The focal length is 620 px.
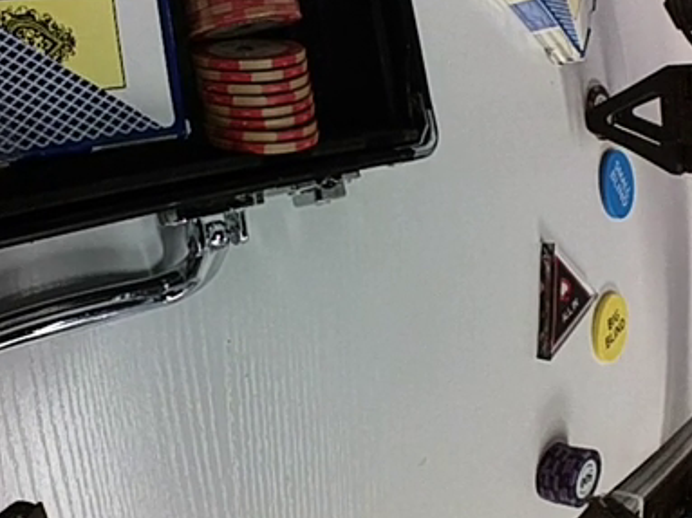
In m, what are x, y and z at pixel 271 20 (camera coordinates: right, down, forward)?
(-0.023, -0.076, 0.185)

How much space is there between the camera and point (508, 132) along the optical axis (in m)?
0.337

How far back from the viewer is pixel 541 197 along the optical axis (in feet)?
1.176

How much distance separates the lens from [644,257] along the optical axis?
0.462m

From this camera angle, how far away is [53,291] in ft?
0.605

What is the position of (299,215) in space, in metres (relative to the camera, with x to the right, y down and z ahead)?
(-0.019, -0.018, 0.248)

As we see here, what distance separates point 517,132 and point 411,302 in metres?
0.128

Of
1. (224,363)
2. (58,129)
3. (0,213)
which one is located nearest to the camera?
(0,213)

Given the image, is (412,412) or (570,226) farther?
(570,226)

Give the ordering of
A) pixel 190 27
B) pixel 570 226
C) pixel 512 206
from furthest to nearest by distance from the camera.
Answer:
pixel 570 226
pixel 512 206
pixel 190 27

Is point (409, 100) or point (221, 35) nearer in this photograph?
point (221, 35)

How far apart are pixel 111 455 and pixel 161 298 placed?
0.060 metres

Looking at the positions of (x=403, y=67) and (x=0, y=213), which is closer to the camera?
(x=0, y=213)

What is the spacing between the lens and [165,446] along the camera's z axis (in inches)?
8.39

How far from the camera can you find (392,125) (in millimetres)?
233

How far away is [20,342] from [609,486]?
1.470 feet

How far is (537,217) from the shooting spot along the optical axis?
0.356 meters

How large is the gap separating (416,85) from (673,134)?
0.195 m

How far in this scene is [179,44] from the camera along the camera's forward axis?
184 millimetres

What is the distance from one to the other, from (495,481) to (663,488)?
10.21 inches

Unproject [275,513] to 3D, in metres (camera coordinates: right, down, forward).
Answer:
(-0.029, 0.108, 0.244)

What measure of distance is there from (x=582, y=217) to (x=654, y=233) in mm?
130

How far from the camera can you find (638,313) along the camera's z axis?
0.458m
